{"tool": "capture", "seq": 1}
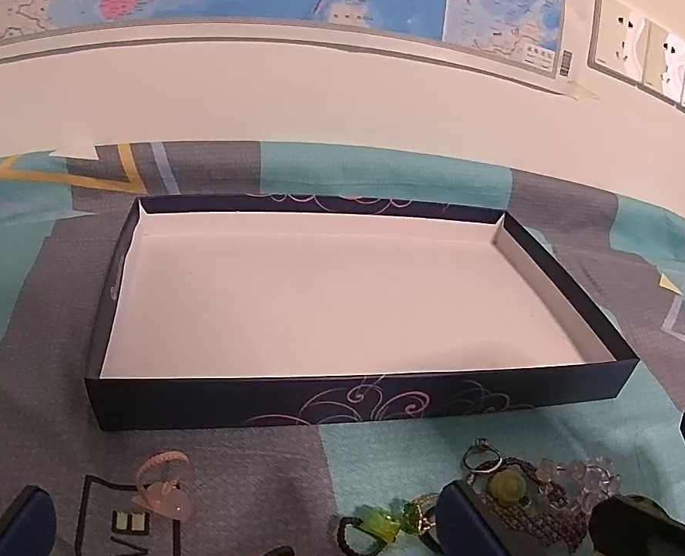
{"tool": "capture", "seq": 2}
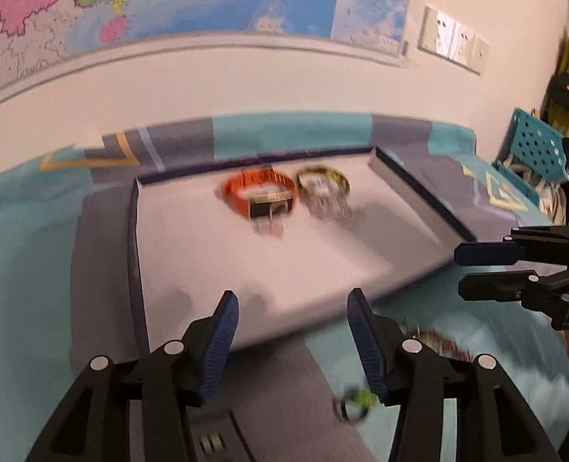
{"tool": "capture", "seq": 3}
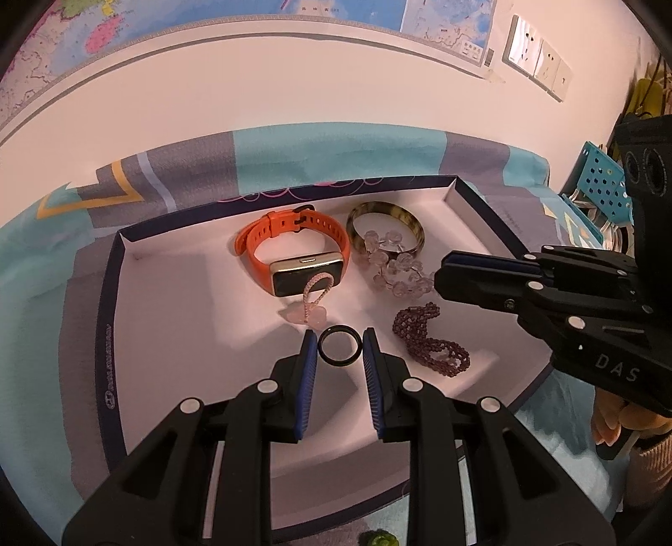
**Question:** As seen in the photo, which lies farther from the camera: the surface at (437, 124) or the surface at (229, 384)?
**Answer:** surface at (437, 124)

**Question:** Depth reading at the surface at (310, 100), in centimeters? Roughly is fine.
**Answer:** 21

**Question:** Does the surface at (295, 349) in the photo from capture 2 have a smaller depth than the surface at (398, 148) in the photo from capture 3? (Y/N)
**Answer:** Y

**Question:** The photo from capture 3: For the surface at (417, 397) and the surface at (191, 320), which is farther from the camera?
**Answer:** surface at (191, 320)

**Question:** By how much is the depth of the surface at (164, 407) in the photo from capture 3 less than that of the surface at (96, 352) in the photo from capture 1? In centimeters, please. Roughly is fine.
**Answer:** 8

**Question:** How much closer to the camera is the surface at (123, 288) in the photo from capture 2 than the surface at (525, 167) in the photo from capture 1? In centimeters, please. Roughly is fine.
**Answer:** 30

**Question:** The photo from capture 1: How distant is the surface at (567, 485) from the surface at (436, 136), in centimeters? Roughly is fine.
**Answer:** 34

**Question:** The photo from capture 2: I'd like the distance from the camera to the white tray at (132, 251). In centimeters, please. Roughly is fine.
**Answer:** 17

